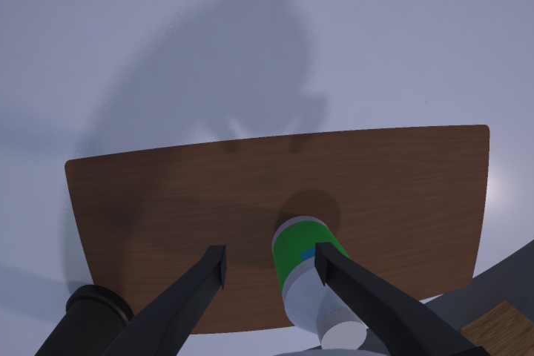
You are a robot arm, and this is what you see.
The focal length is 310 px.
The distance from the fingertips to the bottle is 5.9 centimeters.
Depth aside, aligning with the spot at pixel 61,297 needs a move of 25.5 centimeters left and 13.5 centimeters down.
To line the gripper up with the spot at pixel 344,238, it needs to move 8.9 centimeters right.
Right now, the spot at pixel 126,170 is 19.5 centimeters from the gripper tips.
